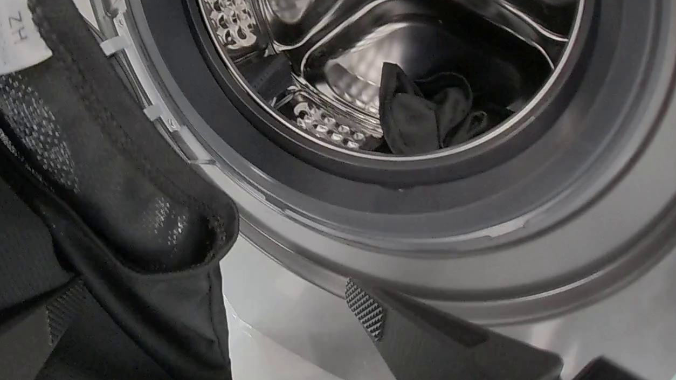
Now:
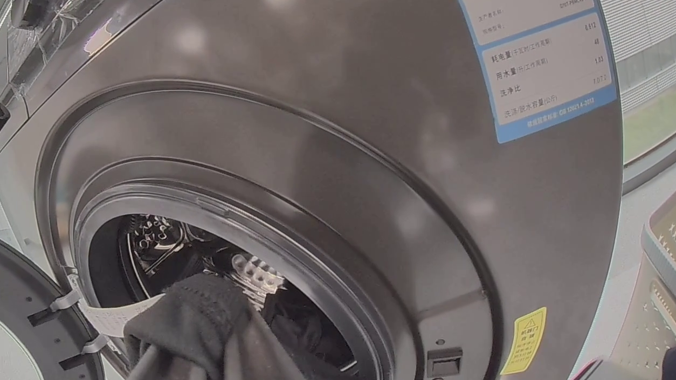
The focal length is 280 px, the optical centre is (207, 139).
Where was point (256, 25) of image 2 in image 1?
out of view
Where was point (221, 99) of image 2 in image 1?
out of view
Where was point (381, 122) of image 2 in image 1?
out of view
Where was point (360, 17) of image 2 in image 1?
out of view
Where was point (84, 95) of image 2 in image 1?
out of view
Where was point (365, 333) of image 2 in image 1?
moved
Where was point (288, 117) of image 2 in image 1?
out of view
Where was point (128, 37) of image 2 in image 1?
out of view
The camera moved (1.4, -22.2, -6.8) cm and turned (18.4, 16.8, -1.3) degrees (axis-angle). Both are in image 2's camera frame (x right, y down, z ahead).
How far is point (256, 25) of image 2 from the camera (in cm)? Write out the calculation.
In image 1: out of view, so can't triangulate
Estimated depth ≈ 11.4 cm
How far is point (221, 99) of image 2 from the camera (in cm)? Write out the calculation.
In image 1: out of view, so can't triangulate
Estimated depth ≈ 14.3 cm
